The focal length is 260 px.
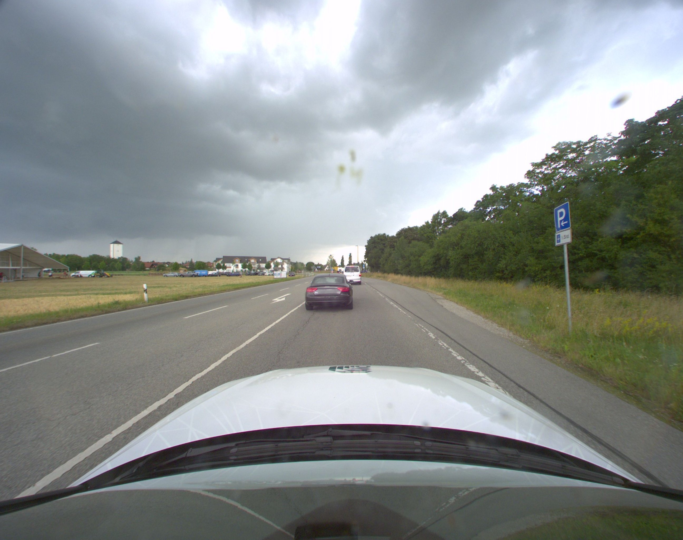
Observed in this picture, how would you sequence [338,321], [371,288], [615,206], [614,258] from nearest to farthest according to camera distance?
[338,321], [615,206], [614,258], [371,288]

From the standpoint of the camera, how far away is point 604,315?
633 cm

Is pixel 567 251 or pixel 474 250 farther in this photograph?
pixel 474 250

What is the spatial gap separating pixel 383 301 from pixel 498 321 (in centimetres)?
545

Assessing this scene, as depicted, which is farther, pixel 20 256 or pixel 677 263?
pixel 20 256

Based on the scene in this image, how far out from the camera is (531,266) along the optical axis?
1623 cm

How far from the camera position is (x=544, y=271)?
1571cm

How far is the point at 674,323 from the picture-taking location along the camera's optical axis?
5.72m

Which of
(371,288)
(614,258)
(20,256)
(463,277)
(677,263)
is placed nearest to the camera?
(677,263)

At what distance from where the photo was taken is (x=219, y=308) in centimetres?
1103

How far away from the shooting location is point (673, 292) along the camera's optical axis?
10.6m

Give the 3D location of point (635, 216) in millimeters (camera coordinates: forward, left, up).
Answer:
(11136, -12622, 2237)

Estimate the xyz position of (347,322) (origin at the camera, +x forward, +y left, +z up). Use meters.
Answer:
(7.39, -0.04, -1.53)

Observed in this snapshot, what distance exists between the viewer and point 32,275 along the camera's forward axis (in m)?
66.8

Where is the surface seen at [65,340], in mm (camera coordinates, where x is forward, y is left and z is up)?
(6059, 6650, -1682)

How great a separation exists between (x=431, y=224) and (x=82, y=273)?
96.5m

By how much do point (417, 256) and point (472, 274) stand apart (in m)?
14.4

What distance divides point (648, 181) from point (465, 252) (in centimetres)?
1520

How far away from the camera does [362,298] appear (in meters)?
13.7

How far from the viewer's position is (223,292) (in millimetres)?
20068

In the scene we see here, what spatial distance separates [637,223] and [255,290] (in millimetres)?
22578

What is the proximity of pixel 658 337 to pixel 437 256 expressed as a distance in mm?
28182

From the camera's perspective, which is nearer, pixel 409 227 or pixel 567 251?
pixel 567 251
